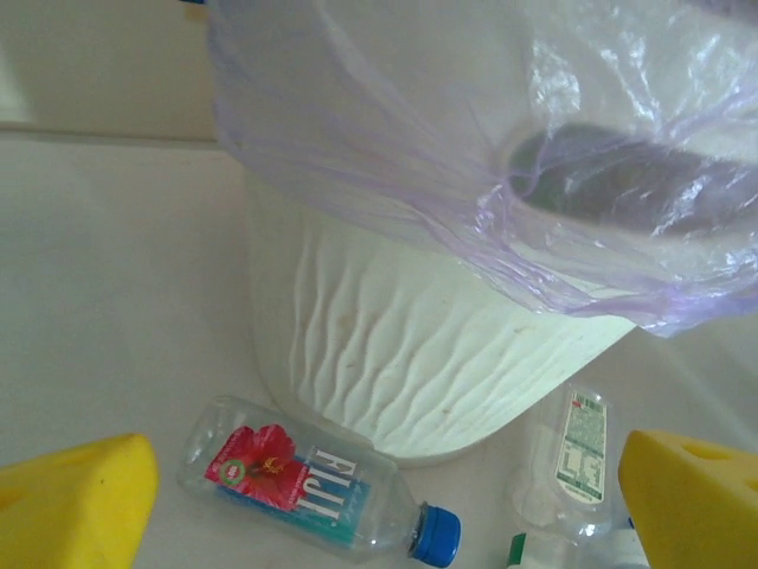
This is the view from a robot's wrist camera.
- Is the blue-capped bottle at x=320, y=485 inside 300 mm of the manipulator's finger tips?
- Yes
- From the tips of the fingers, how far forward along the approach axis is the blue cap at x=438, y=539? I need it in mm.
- 101 mm
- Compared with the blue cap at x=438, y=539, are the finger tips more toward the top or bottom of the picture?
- Top
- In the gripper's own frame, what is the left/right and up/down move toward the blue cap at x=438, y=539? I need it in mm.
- Right by 31 mm / down by 168 mm
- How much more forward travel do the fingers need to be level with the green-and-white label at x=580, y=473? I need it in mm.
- 138 mm
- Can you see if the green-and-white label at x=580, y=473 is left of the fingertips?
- No
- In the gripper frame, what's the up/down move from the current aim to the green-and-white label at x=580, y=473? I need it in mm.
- Down by 157 mm
